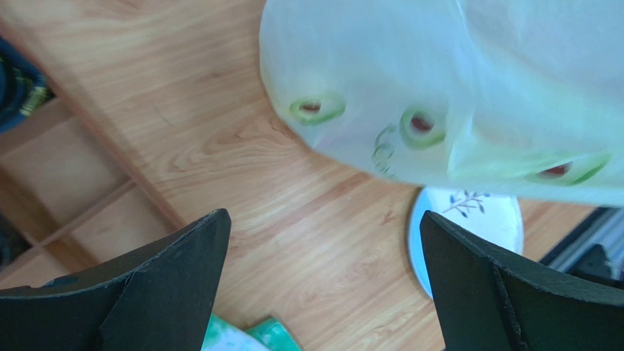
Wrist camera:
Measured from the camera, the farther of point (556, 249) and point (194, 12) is point (556, 249).
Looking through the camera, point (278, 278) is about 38 centimetres away.
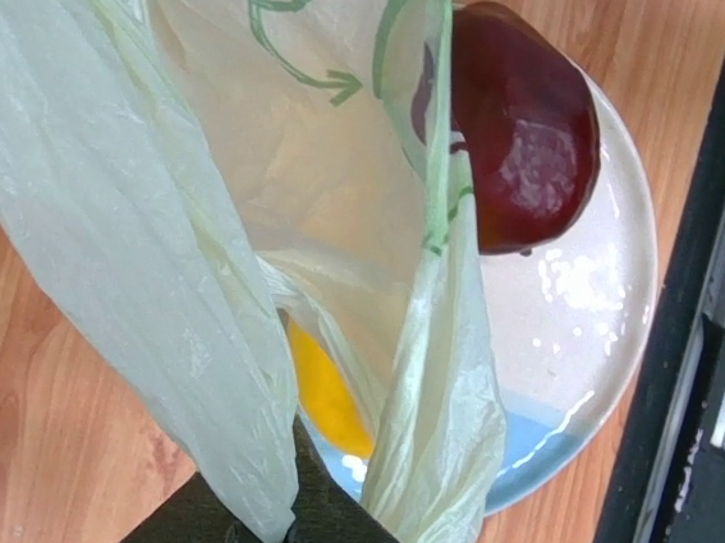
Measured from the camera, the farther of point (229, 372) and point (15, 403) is point (15, 403).
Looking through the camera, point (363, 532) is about 9 centimetres away.
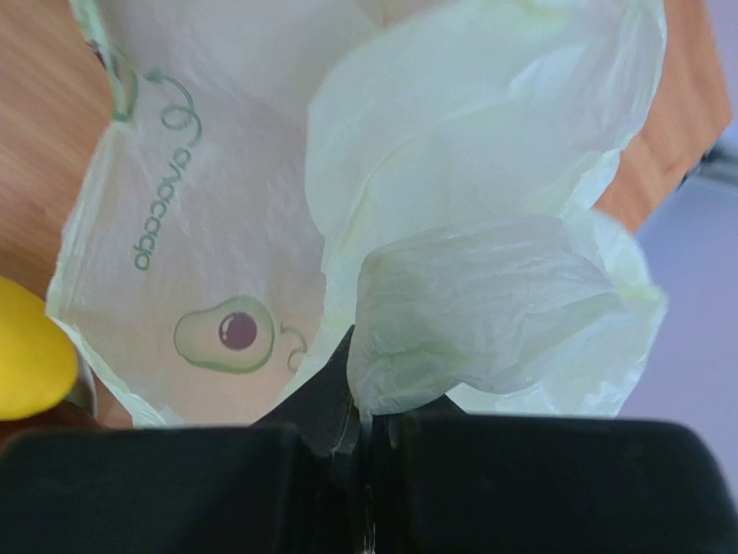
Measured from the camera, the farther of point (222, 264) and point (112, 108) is point (222, 264).
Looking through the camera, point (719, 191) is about 53 centimetres away.
